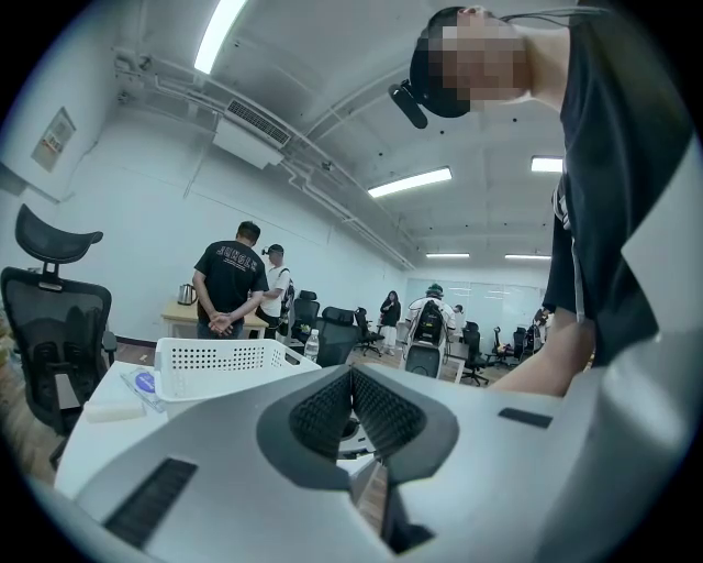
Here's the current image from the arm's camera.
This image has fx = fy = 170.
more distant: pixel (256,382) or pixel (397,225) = pixel (397,225)
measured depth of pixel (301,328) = 2.79 m
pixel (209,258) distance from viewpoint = 1.00 m
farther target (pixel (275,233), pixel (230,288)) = pixel (275,233)
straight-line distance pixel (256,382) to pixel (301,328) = 2.42 m
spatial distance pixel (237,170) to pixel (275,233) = 1.22 m
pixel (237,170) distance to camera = 2.05 m
